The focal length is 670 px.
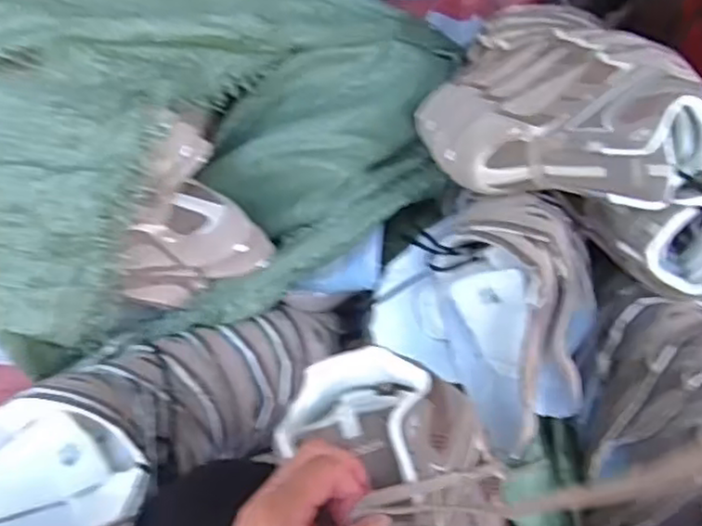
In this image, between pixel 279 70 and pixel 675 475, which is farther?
pixel 279 70

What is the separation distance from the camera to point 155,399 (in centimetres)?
71.9

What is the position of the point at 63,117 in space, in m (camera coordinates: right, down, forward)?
(-0.265, -0.136, 0.679)

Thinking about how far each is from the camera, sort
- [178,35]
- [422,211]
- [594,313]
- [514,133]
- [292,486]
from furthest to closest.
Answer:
[422,211] > [594,313] > [178,35] > [514,133] > [292,486]

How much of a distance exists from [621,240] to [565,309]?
95mm

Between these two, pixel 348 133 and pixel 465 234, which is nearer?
pixel 465 234

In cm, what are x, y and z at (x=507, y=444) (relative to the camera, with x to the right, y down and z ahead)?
(17.9, 20.5, 72.8)

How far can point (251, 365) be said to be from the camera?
2.520 ft

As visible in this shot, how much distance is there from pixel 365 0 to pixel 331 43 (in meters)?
0.100

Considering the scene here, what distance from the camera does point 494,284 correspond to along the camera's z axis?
0.691 metres

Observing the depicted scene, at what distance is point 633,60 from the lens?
57.5cm

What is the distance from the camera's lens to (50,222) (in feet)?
2.213

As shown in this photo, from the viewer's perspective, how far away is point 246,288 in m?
0.788

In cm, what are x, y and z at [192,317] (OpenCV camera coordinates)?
(-17.3, 6.4, 79.1)

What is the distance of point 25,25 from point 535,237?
0.519 m

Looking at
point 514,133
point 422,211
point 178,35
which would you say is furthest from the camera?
point 422,211

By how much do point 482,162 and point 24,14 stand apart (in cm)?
45.0

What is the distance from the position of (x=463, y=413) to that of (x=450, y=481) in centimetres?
5.8

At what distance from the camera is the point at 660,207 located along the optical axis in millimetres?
620

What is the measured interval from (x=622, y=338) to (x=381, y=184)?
33.6cm

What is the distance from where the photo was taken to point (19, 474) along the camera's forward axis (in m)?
0.719

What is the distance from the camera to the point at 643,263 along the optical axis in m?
0.634

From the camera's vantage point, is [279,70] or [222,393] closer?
[222,393]
